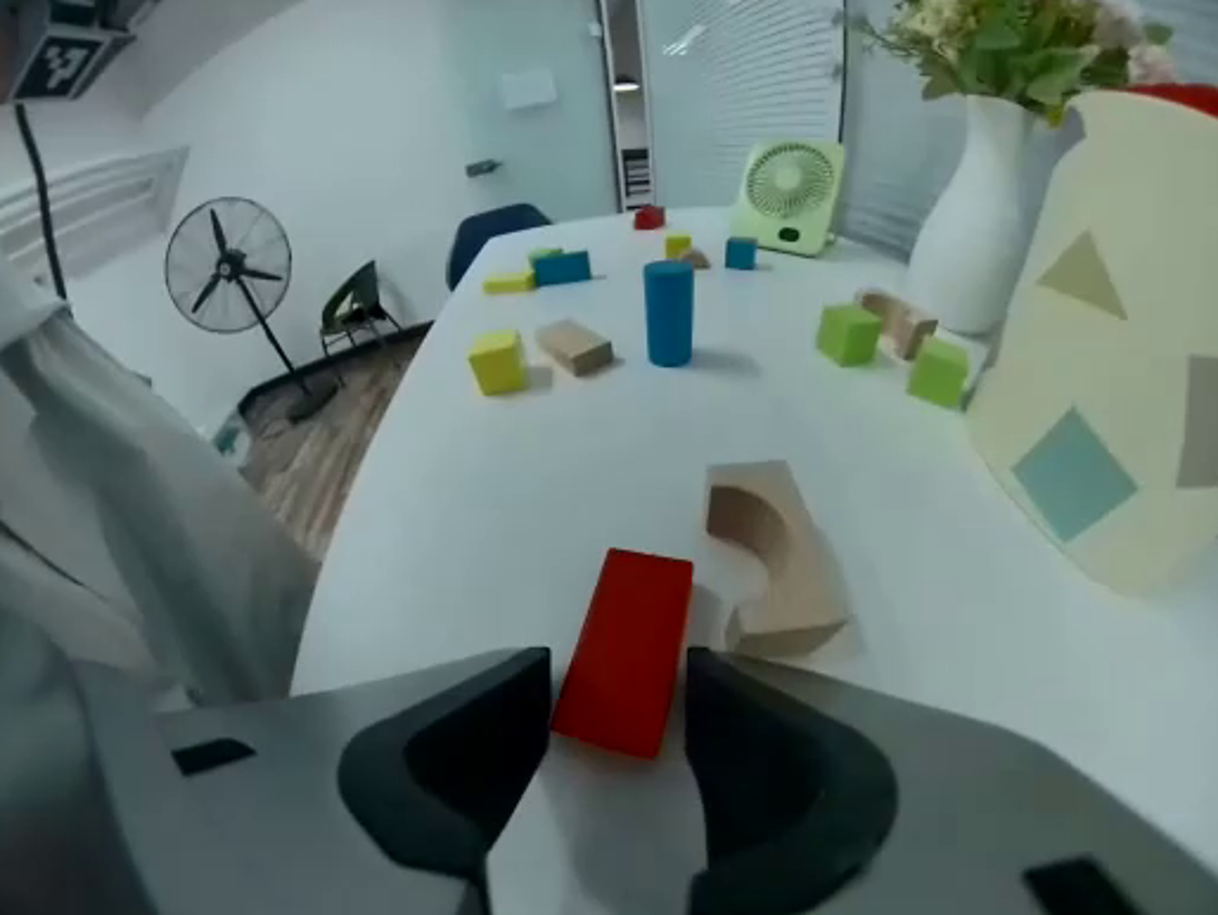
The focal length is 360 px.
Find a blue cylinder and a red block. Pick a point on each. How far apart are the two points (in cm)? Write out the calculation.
Blue cylinder: at (669, 311), depth ≈ 19.8 cm
Red block: at (626, 648), depth ≈ 9.8 cm
Gap across the image ≈ 14.8 cm
Depth gap = 19.8 - 9.8 = 10.0 cm
Straight-line distance = sqrt(gap across the image^2 + depth gap^2) = sqrt(14.8^2 + 10.0^2) = 17.9 cm
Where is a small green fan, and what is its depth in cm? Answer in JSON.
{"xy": [783, 197], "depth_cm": 37.4}
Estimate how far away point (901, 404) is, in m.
0.180
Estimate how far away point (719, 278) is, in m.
0.338
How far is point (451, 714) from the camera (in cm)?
6.2
